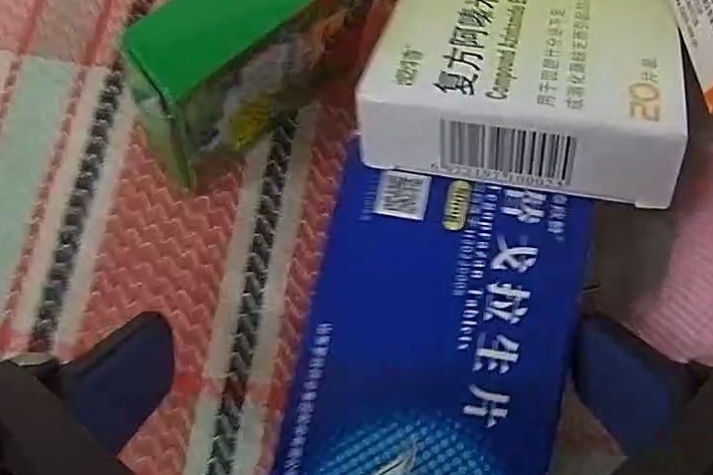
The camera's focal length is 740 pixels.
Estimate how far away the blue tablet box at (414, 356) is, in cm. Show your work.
Physical size: about 5.4 cm
Endpoints: (305, 331), (562, 392)
Size in pixels = sqrt((562 - 305)^2 + (392 - 331)^2) = 264 px
Depth = focal length * physical size / size in pixels = 740 * 5.4 / 264 = 15.1 cm
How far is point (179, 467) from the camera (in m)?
0.16
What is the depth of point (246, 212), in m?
0.19
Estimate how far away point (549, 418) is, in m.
0.14
